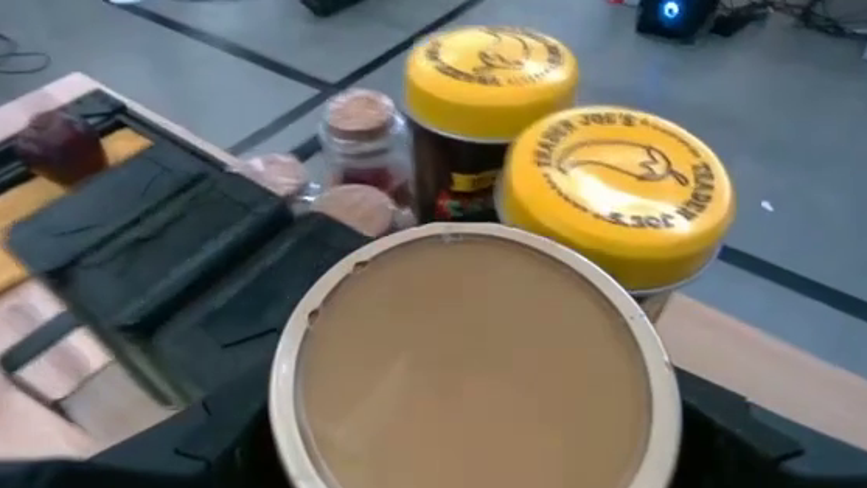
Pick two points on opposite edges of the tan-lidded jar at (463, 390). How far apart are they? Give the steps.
Actual span ~ 5.9 cm
Opposite edges: (269, 390), (678, 390)
Span in the image = 678 - 269 = 409 px
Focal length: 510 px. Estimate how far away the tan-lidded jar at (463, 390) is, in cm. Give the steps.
Distance = focal length * actual span / span in the image = 510 * 5.9 / 409 = 7.4 cm
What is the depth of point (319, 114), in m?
1.994
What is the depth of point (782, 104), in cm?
189.8
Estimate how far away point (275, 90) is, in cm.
212.1
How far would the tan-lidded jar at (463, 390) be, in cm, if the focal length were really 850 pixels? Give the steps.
Distance = focal length * actual span / span in the image = 850 * 5.9 / 409 = 12.3 cm
